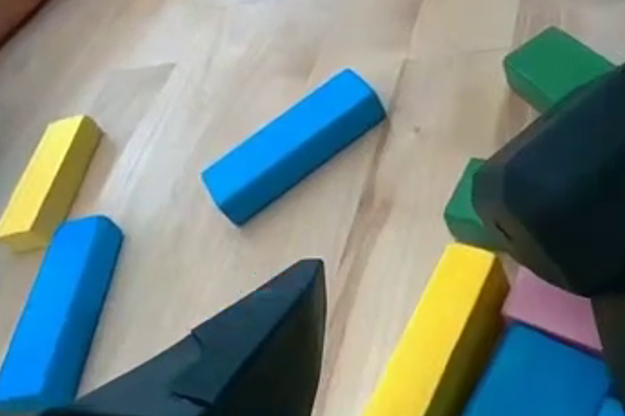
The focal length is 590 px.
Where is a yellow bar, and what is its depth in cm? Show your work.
Position in the image: (442, 353)
Edge pixels: (385, 368), (461, 407)
Span in the image = √((461 - 385)² + (407 - 368)²) = 85 px
Actual span ≈ 2.1 cm
Distance from the camera = focal length · actual span / span in the image = 590 · 2.1 / 85 = 14.6 cm
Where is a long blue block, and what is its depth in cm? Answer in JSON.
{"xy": [37, 382], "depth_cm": 19.7}
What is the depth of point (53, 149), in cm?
28.6
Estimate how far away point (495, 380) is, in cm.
14.2
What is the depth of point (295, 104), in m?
0.240
